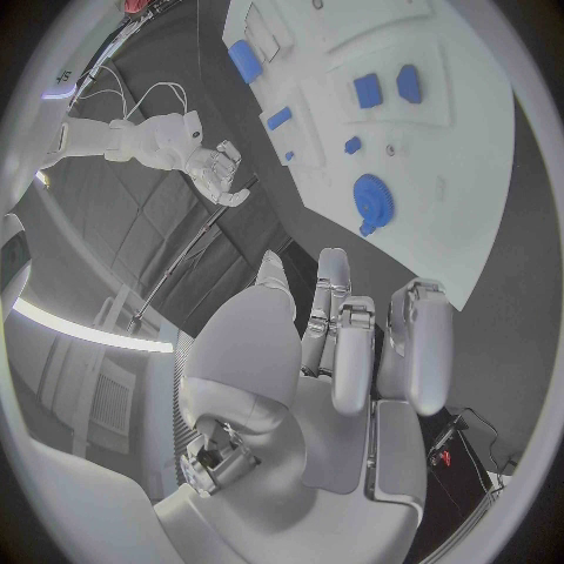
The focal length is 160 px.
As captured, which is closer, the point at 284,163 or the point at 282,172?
the point at 284,163

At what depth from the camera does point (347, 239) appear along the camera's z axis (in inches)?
12.95

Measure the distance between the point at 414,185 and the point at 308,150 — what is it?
17.2 cm

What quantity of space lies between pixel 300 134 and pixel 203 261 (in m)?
1.11

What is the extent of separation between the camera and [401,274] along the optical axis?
8.44 inches

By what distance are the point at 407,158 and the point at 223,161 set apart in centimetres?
32.0

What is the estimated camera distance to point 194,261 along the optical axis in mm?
1086

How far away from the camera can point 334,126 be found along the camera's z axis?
162mm

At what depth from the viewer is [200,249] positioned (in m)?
1.08

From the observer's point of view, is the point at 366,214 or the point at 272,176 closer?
the point at 366,214

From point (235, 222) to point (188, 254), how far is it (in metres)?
0.40

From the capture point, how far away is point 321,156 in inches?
8.73

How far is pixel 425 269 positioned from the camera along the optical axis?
0.523 feet

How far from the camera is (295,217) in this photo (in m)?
0.59

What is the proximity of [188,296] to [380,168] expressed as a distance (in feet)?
4.41

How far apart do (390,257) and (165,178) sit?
123.7 cm

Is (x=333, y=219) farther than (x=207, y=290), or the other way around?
(x=207, y=290)

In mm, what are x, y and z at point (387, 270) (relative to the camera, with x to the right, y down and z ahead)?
(183, -16, 248)

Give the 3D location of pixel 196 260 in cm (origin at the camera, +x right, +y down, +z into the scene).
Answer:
(-66.1, -13.4, 109.4)

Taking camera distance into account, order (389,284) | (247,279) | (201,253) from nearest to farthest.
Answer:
(389,284)
(201,253)
(247,279)

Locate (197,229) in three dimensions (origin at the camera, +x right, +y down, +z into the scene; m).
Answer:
(-0.618, -0.302, 1.021)

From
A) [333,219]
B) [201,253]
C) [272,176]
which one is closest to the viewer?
[333,219]

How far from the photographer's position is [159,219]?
0.87m
